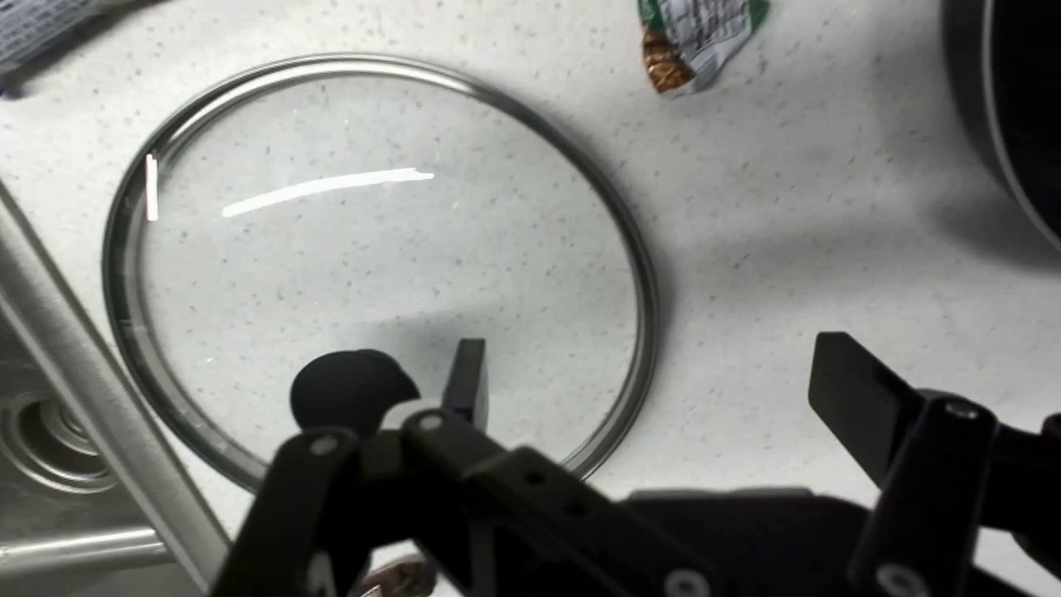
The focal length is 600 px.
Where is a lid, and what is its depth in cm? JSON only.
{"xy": [359, 210], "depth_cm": 29.0}
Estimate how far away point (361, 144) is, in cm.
27.5
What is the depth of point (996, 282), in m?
0.30
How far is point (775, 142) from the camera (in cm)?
27.1
